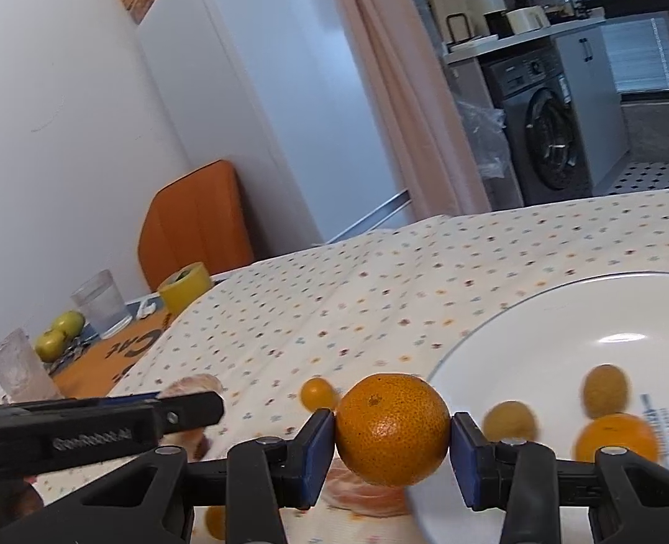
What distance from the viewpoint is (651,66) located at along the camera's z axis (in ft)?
6.51

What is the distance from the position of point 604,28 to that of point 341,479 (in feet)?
9.28

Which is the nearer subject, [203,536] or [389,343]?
[203,536]

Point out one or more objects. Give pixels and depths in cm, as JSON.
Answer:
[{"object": "small orange", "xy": [318, 393], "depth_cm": 30.9}, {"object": "white plate", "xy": [661, 328], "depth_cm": 20.9}]

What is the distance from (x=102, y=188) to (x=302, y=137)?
684mm

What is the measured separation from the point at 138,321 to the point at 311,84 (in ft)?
2.32

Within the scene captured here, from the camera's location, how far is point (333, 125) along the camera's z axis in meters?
1.14

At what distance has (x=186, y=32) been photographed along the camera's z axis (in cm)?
107.3

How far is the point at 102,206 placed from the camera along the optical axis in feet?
4.30

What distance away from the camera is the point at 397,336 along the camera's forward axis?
0.35 m

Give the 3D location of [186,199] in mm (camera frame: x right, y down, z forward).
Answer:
(-448, -221, 1332)

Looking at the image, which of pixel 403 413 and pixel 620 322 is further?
pixel 620 322

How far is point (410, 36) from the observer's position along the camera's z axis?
117.5 cm

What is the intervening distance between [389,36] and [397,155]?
0.34m

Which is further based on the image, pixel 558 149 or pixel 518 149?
pixel 558 149

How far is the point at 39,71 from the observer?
113.0 cm

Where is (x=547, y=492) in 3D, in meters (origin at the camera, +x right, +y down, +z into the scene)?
(0.036, 0.038, 0.067)

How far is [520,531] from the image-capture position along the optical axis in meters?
0.06
